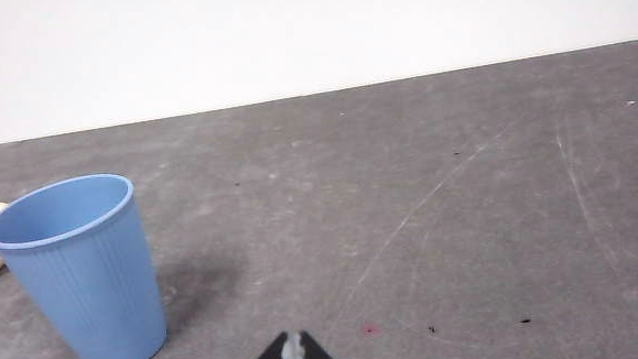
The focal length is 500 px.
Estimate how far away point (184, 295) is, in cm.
37.0
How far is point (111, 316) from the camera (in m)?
0.278
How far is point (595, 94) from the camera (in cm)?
53.0
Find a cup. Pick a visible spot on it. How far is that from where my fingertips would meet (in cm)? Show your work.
Where the fingertips would meet: at (293, 344), depth ≈ 13.4 cm
Cup: at (82, 273), depth ≈ 25.3 cm
Ahead = object depth - fingertip depth = 25.3 - 13.4 = 11.9 cm
Right of the fingertips ≈ -10.8 cm
Down from the fingertips ≈ -1.3 cm
Distance = √(ahead² + right² + down²) = √(11.9² + (-10.8)² + (-1.3)²) = 16.1 cm
